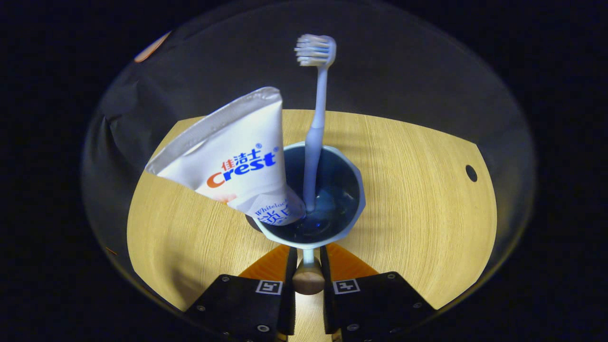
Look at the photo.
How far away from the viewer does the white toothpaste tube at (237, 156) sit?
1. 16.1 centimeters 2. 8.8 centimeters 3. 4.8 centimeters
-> 3. 4.8 centimeters
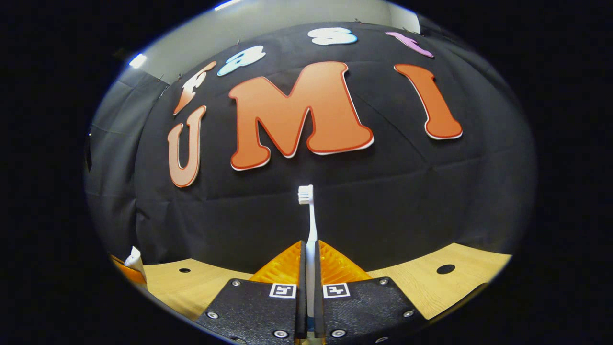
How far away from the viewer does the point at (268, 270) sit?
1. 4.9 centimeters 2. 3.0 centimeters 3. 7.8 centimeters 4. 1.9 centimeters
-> 3. 7.8 centimeters
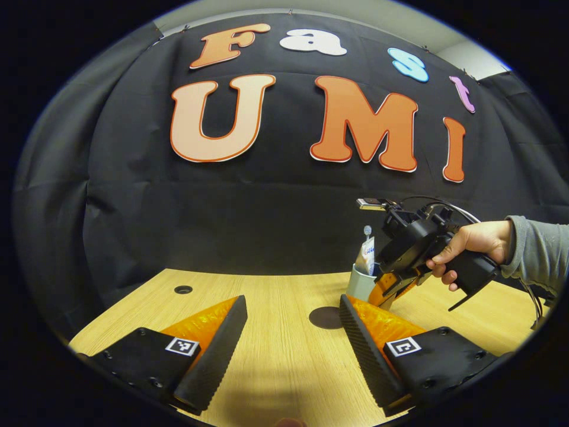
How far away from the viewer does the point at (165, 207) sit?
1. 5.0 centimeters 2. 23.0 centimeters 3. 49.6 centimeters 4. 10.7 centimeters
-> 3. 49.6 centimeters
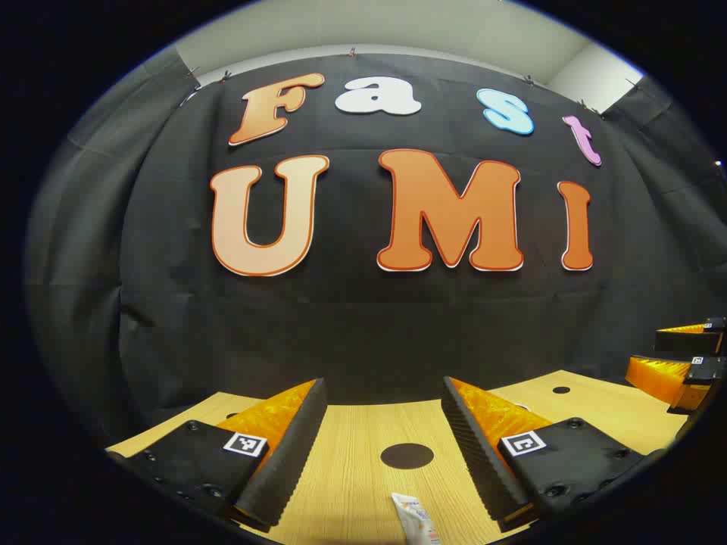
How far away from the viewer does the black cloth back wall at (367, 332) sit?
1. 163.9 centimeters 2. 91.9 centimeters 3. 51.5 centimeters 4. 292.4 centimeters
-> 3. 51.5 centimeters
